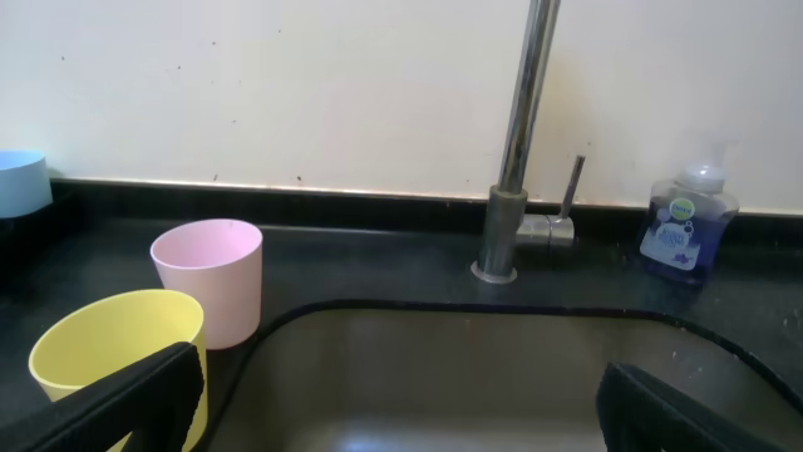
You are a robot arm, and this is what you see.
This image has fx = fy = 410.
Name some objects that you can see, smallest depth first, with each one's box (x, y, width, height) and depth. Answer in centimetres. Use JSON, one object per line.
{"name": "yellow cup", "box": [29, 290, 178, 161], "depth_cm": 24.0}
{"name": "pink cup", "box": [151, 218, 111, 131], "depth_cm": 34.4}
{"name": "metal faucet", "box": [472, 0, 113, 284], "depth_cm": 40.5}
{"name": "soap dispenser bottle", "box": [637, 143, 102, 142], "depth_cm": 42.4}
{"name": "kitchen sink", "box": [208, 309, 595, 143], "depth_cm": 42.8}
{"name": "blue cup", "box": [0, 151, 53, 67], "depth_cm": 42.9}

